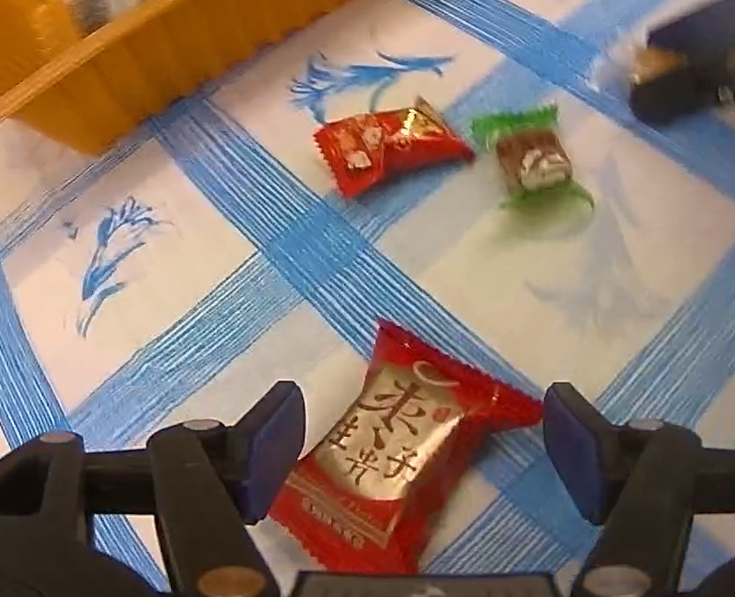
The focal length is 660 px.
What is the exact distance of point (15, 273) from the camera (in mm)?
242

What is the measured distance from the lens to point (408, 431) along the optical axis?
0.155 meters

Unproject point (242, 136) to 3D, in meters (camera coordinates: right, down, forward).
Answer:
(-0.050, -0.062, 0.248)

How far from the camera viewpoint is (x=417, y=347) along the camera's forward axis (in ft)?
0.569

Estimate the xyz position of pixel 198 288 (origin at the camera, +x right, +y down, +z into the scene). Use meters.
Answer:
(-0.058, -0.003, 0.219)

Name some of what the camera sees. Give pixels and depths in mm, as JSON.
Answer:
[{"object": "small red candy", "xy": [391, 145], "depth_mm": 208}, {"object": "green-wrapped candy", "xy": [532, 159], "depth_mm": 198}, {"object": "large red snack packet", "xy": [400, 463], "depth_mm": 151}, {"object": "gold plastic tray", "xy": [232, 22], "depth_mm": 243}]

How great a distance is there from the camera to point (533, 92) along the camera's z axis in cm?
22.9

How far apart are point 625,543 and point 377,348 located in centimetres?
11.3

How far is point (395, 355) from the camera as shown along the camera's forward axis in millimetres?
171

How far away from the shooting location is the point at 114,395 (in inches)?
8.08

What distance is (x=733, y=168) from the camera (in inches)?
7.66

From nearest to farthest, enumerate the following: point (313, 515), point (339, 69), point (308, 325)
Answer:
point (313, 515) < point (308, 325) < point (339, 69)

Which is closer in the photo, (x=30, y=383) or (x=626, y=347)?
(x=626, y=347)

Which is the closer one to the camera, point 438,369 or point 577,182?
point 438,369

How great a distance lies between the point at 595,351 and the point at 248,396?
0.337 feet

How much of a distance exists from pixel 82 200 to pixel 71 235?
0.016m

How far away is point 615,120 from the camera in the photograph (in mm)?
214

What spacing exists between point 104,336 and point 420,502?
0.419 feet
